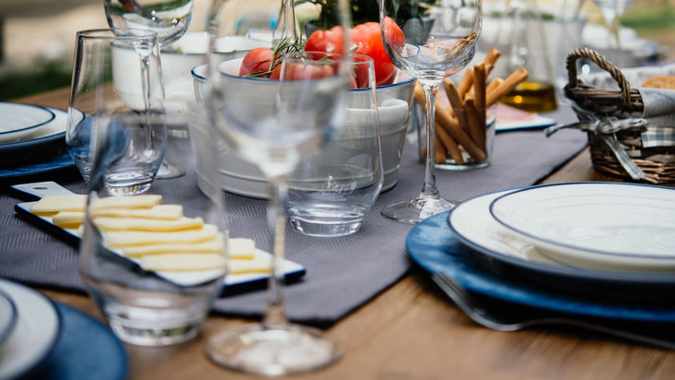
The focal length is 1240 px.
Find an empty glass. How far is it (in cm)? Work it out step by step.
Location: (341, 169)
Edge pixels: (317, 233), (372, 60)
Size in the image = √((372 - 317)² + (233 - 60)²) = 182 px
Physical size ≈ 12.9 cm
Distance from the camera = focal length × physical size / size in the image = 1240 × 12.9 / 182 = 87.9 cm
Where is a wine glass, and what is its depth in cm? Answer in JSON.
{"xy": [275, 127], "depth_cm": 68.9}
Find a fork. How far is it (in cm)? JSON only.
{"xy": [524, 324], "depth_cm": 73.5}
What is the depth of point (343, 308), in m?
0.75
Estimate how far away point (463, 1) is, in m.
0.93
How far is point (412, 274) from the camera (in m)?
0.82
